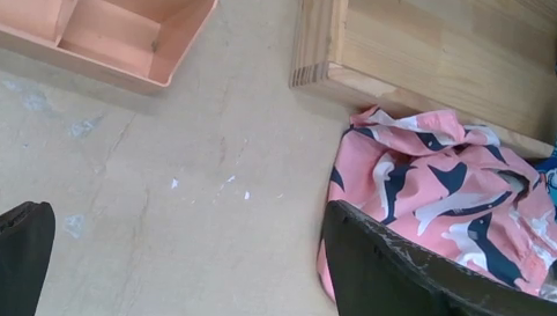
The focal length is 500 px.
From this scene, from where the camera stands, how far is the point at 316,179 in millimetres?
486

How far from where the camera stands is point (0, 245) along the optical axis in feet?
0.339

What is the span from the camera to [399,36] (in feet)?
1.840

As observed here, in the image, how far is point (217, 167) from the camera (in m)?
0.418

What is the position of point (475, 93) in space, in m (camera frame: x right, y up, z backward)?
(0.241, 0.081, -0.646)

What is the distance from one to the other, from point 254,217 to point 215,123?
0.295ft

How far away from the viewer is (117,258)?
362 mm

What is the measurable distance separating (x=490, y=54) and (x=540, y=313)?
658mm

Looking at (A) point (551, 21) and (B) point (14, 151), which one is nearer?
(B) point (14, 151)

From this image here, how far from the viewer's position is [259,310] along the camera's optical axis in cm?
44.1

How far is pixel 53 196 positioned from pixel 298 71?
24.2cm

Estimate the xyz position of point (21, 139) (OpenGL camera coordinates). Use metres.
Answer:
(-0.176, 0.012, -0.320)

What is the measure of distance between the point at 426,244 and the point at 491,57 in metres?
0.294

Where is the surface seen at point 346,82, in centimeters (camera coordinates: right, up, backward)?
(5.7, 6.6, -43.9)

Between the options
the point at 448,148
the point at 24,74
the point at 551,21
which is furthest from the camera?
the point at 551,21

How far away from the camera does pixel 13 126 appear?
31.7cm

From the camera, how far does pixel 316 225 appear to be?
1.587ft

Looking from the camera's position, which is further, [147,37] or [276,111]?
[276,111]

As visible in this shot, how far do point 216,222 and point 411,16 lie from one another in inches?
13.15

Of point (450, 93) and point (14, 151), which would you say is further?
point (450, 93)

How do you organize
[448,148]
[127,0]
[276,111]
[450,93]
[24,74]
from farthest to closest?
[450,93], [448,148], [276,111], [127,0], [24,74]

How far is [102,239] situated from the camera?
0.355 metres

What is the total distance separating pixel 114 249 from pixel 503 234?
0.416 m
